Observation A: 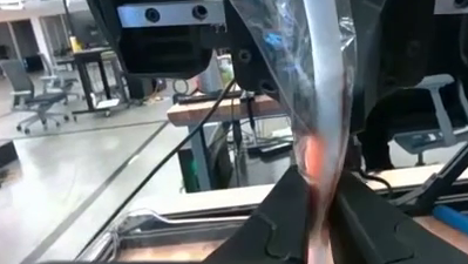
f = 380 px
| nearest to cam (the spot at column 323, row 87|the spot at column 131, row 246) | The spot at column 323, row 87 |
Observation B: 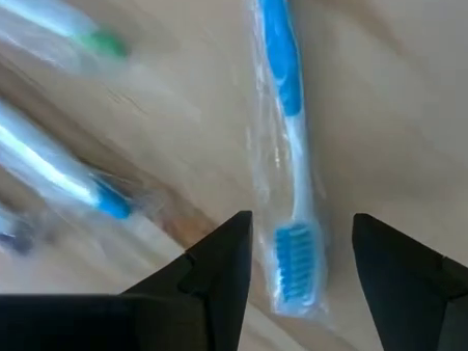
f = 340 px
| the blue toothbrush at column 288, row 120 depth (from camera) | 117 millimetres |
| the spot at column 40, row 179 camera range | 139 millimetres |
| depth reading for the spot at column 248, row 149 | 124 millimetres |
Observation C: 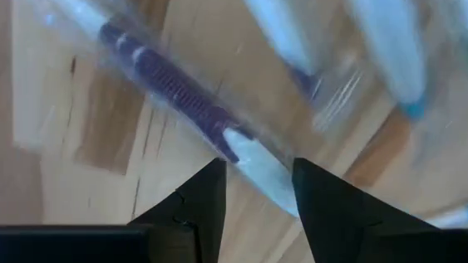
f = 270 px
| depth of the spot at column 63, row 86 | 96 millimetres |
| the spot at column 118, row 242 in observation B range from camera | 135 millimetres |
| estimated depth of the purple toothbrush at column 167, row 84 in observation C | 96 millimetres |
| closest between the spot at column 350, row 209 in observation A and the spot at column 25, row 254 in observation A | The spot at column 350, row 209 in observation A |
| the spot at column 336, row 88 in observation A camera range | 90 millimetres |
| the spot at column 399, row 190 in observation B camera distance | 115 millimetres |
